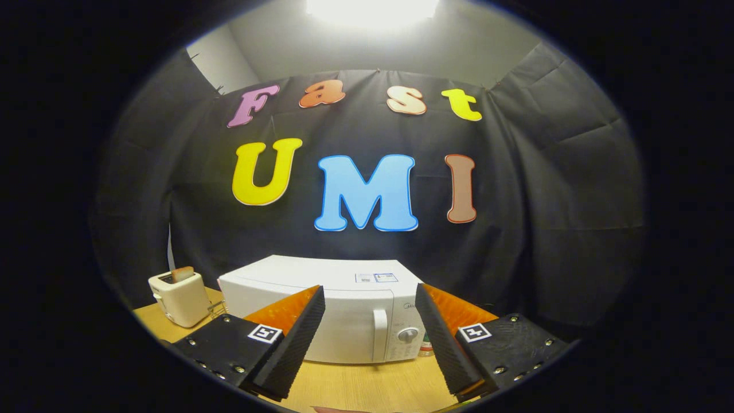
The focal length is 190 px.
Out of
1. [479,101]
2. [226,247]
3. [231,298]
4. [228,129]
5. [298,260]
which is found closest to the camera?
[231,298]

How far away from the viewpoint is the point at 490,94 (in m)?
0.746

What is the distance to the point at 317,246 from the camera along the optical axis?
62.0cm

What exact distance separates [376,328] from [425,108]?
0.944m

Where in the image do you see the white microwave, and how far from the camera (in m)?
(348, 325), 0.273 m

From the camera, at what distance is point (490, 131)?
70.1cm

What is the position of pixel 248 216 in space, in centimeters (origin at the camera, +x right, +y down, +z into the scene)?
(-47.6, 1.1, 61.2)

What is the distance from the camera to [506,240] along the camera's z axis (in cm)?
62.6

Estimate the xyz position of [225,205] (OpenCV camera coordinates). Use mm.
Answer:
(-604, -42, 605)

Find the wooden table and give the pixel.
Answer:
(367, 384)

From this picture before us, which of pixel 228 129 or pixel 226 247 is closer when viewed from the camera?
pixel 226 247

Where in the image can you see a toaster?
[179, 298]

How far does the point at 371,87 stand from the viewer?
0.739 metres

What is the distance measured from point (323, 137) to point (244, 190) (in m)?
0.395

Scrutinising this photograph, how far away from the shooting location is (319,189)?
638 millimetres

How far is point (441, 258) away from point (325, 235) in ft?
1.395

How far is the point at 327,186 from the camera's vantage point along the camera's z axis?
637mm

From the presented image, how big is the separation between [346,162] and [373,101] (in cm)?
39.7

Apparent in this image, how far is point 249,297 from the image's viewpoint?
0.255 m

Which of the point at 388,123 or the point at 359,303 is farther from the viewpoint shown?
the point at 388,123
